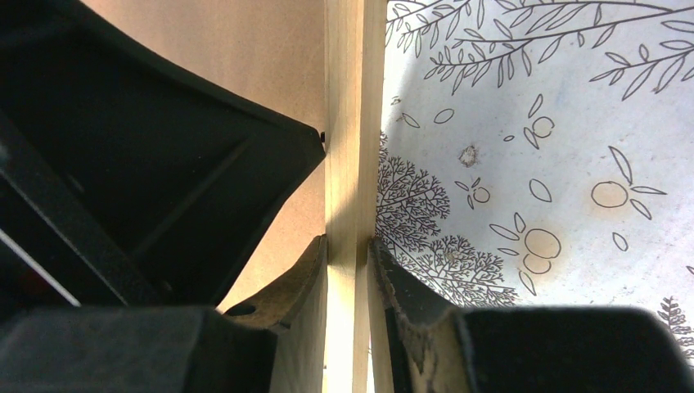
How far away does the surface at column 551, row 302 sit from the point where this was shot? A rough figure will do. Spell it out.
One hundred nineteen millimetres
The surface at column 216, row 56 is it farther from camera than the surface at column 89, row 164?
Yes
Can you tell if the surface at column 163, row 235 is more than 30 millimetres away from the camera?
Yes
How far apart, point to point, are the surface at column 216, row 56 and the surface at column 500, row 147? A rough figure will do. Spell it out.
One hundred twenty-eight millimetres
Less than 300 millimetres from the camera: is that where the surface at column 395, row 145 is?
Yes
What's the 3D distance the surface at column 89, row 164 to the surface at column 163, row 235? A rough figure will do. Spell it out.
Twenty millimetres
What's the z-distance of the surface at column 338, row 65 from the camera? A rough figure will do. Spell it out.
One hundred eighteen millimetres
